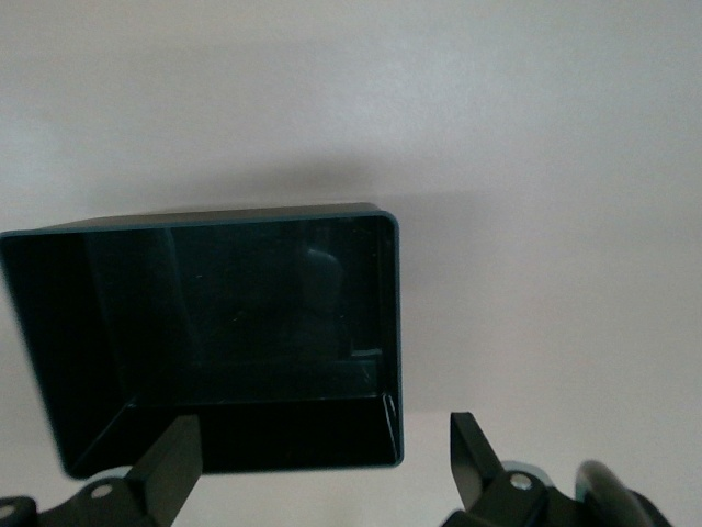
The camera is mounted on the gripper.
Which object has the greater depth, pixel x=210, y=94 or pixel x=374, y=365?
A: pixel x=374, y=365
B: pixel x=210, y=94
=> A: pixel x=374, y=365
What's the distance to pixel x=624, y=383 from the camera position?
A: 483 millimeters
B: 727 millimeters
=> A: 483 millimeters
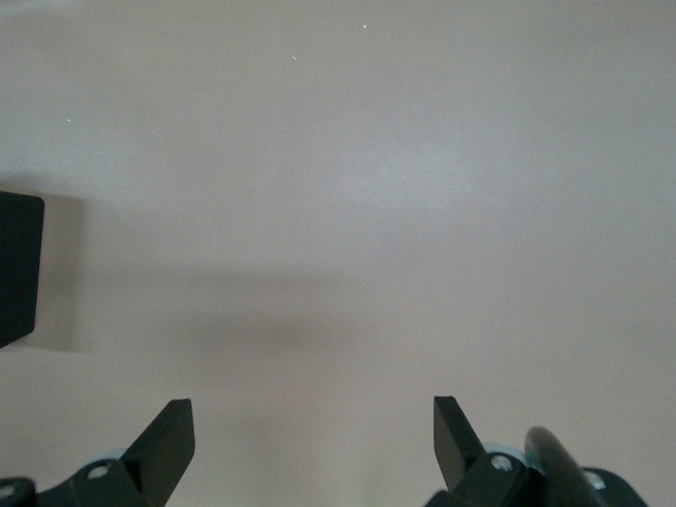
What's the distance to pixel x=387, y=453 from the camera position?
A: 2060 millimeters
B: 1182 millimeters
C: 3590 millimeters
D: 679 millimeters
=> D: 679 millimeters
